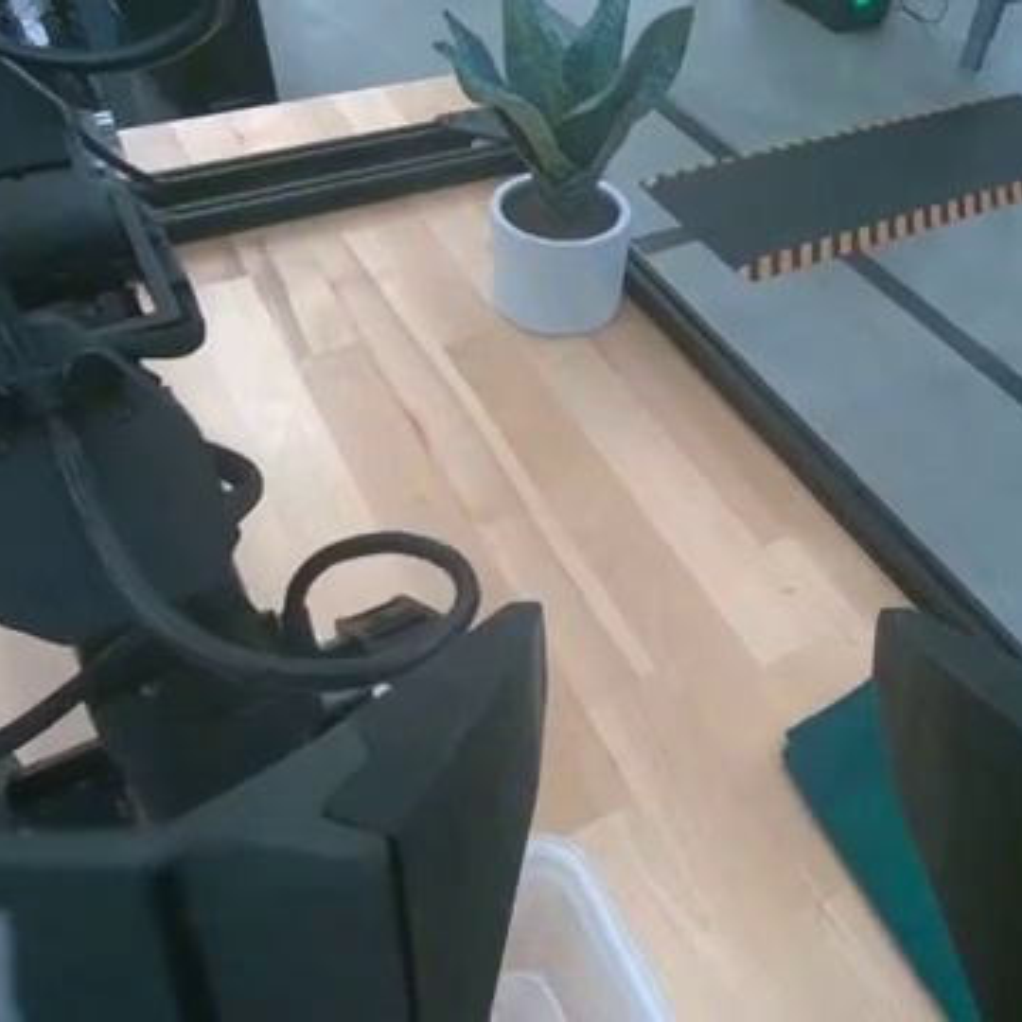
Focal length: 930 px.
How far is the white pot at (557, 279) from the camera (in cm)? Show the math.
Physical size ≈ 8.9 cm
Opposite edges: (495, 254), (625, 254)
Apparent size = 625 - 495 = 130 px
Distance from the camera = focal length · physical size / apparent size = 930 · 8.9 / 130 = 63.7 cm
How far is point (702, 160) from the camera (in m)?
2.669
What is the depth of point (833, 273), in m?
2.320
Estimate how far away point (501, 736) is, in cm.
8.6
